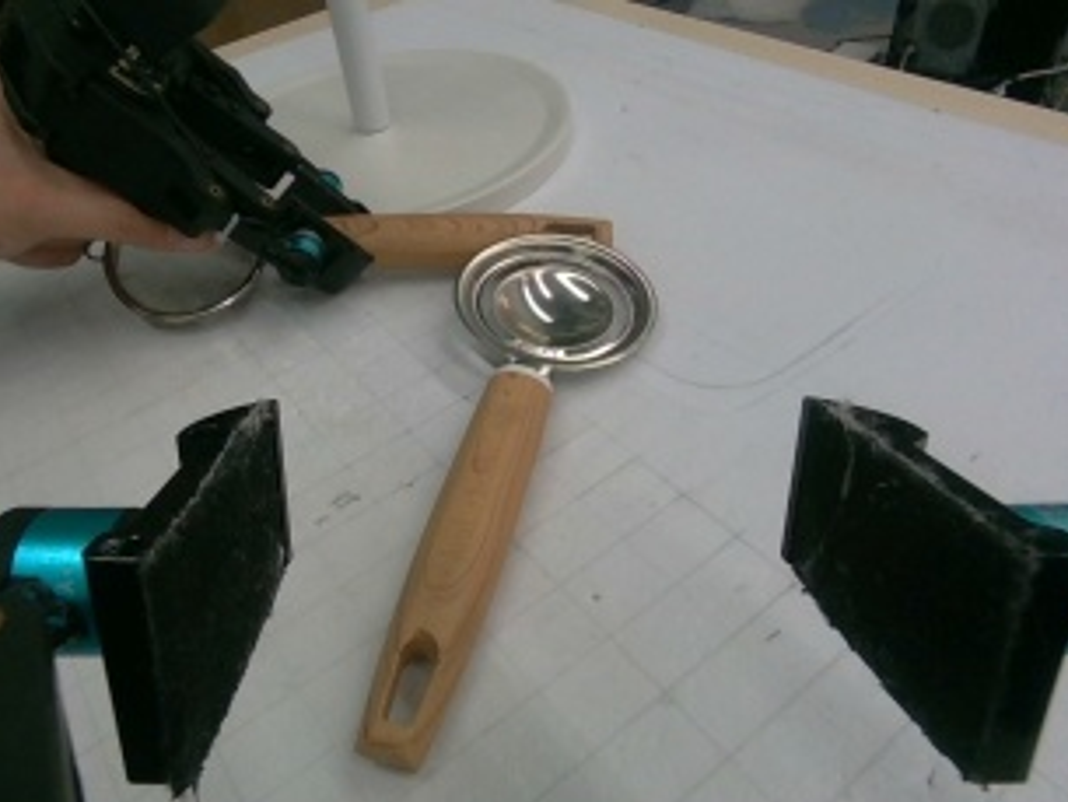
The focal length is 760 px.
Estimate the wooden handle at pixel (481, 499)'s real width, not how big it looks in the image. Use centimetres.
2.1cm, roughly.
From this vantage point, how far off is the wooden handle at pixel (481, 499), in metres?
Estimated at 0.205m.
